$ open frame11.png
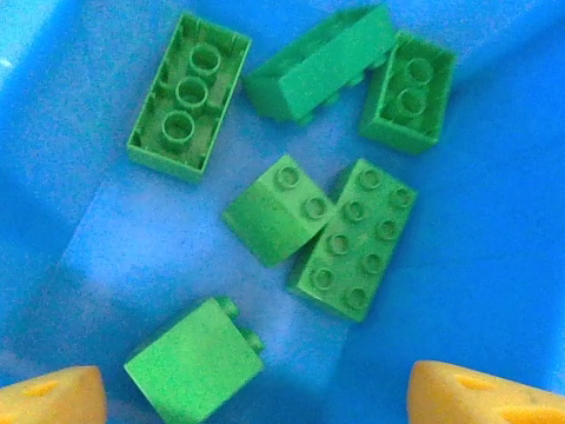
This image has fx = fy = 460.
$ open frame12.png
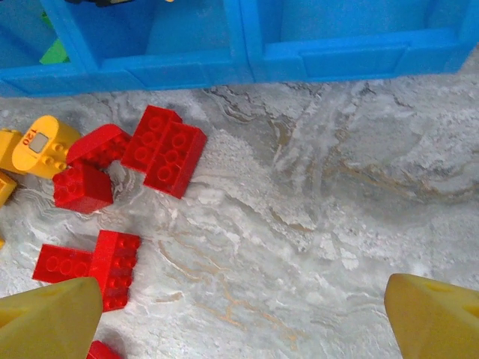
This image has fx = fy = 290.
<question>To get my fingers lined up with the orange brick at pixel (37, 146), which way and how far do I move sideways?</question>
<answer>204 mm to the left</answer>
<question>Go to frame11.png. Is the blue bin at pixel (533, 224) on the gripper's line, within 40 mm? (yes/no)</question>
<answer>no</answer>
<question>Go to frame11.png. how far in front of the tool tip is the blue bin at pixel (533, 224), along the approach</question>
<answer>45 mm</answer>
